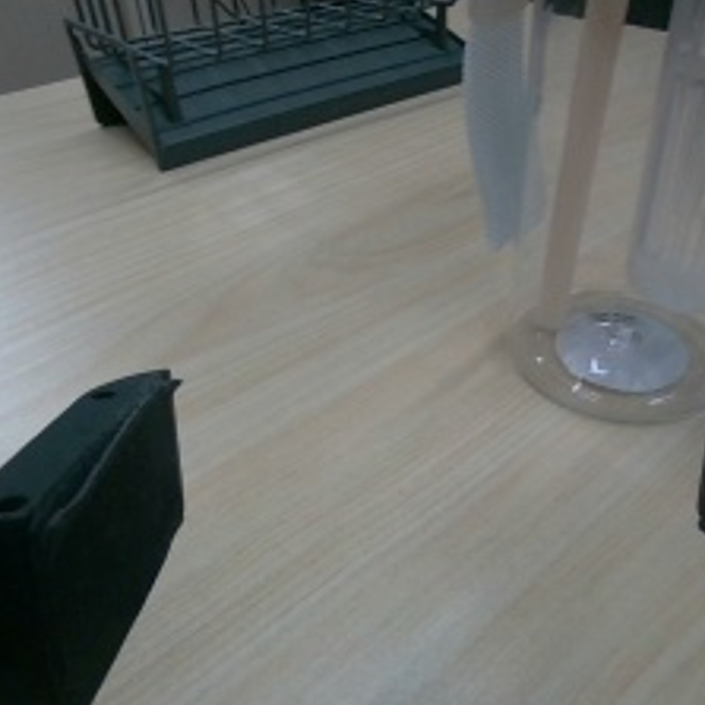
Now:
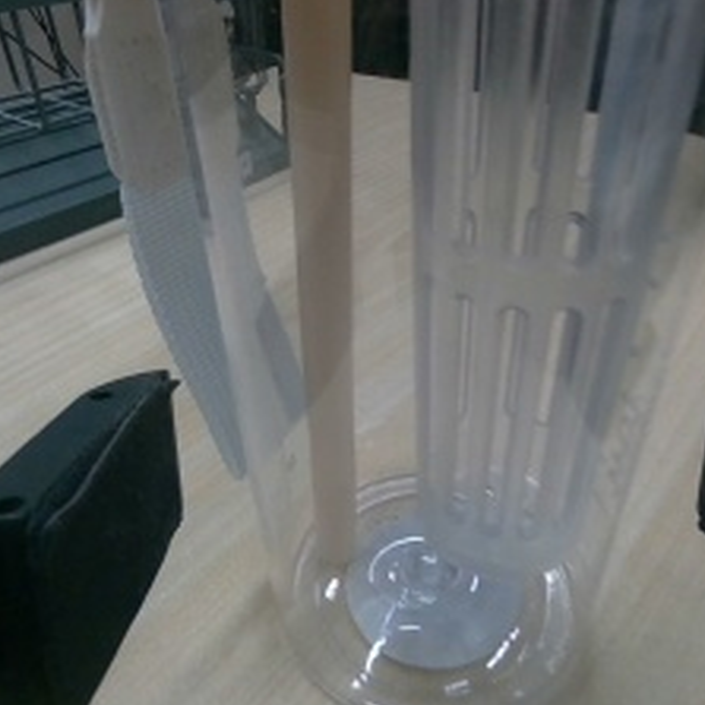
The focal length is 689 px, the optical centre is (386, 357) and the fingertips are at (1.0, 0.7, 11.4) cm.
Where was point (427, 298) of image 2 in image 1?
[671, 91]
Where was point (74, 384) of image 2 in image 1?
[337, 220]
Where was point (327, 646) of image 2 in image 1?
[543, 373]
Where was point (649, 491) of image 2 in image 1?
out of view
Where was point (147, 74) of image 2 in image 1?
out of view
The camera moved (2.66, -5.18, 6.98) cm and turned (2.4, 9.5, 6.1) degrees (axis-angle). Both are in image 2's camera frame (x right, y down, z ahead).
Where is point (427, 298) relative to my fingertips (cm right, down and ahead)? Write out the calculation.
Match in image 1: (671, 91)
Lens distortion: small
Without the rotation = (671, 91) rotated by (-2.4, -9.5, -6.1) degrees = (516, 115)
Disparity in y = 115 − 298 = -183 px
Pixels from centre = 115 − 357 = -242 px
Depth = (focal length × move down − pixels from centre × move ahead) ÷ disparity = (689 × (-5.18) − (-242) × 6.98) ÷ (-183) = (-3569.02 − (-1689.16)) ÷ (-183) = -1879.86 ÷ (-183) = 10.3 cm
Right of the camera = (x − centre x) × depth ÷ focal length = (427 − 386) × 10.3 ÷ 689 = 0.6 cm
Down from the camera = (y − centre y) × depth ÷ focal length = (298 − 357) × 10.3 ÷ 689 = -0.9 cm
Offset = (right, down, depth) − fingertips = (0.6, -0.9, 10.3) − (1.0, 0.7, 11.4) = (-0.4, -1.6, -1.1) cm
Would closing now pinch that exact spot? no
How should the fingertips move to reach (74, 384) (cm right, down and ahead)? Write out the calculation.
Match in image 1: (337, 220)
Lens distortion: small
Without the rotation = (337, 220) rotated by (-2.4, -9.5, -6.1) degrees = (207, 259)
Disparity in x = 207 − 74 = 133 px
Pixels from centre = 207 − 386 = -179 px
Depth = (focal length × move right − pixels from centre × move ahead) ÷ disparity = (689 × 2.66 − (-179) × 6.98) ÷ 133 = (1832.74 − (-1249.42)) ÷ 133 = 3082.16 ÷ 133 = 23.2 cm
Right of the camera = (x − centre x) × depth ÷ focal length = (74 − 386) × 23.2 ÷ 689 = -10.5 cm
Down from the camera = (y − centre y) × depth ÷ focal length = (384 − 357) × 23.2 ÷ 689 = 0.9 cm
Offset = (right, down, depth) − fingertips = (-10.5, 0.9, 23.2) − (1.0, 0.7, 11.4) = (-11.5, 0.2, 11.8) cm
Would closing now pinch that exact spot? no
